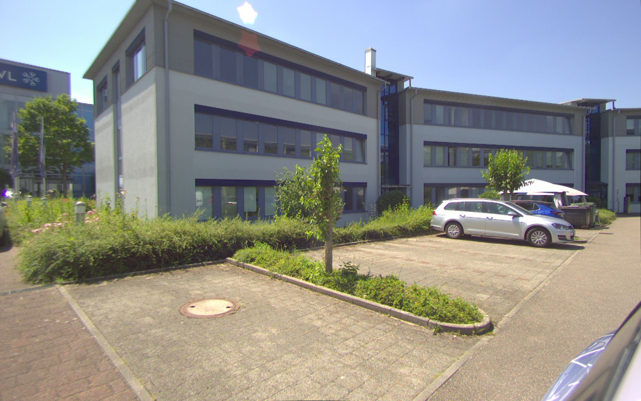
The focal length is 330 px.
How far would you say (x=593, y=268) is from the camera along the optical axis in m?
7.08

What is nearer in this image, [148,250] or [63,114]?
[148,250]

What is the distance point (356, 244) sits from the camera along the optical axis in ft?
32.8

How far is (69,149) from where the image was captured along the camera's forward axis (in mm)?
33288

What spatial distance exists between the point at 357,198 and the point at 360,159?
2.54 m

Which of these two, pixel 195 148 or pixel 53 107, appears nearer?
pixel 195 148

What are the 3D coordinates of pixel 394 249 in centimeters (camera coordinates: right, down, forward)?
(217, 140, 918)

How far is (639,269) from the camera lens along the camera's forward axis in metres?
6.95

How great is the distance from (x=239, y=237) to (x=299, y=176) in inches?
116

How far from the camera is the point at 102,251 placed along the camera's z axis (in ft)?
18.2

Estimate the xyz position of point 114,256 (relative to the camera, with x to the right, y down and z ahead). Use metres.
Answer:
(-3.47, 0.99, 5.69)

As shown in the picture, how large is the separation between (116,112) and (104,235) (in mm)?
16339

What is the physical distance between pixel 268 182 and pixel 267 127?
284 cm

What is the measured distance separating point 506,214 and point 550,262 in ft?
11.6

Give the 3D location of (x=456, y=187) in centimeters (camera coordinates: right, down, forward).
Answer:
(1158, -76, 2731)

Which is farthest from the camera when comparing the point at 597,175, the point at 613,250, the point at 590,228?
the point at 597,175

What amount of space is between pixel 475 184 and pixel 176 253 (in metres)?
26.7

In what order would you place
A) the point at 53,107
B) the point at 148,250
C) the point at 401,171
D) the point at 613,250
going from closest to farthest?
the point at 148,250 → the point at 613,250 → the point at 401,171 → the point at 53,107

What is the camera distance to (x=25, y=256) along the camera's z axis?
5.65m

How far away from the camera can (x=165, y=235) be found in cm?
664

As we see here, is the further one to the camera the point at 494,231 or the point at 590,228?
the point at 590,228

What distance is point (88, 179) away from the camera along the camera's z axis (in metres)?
41.2

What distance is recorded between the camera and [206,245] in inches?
276
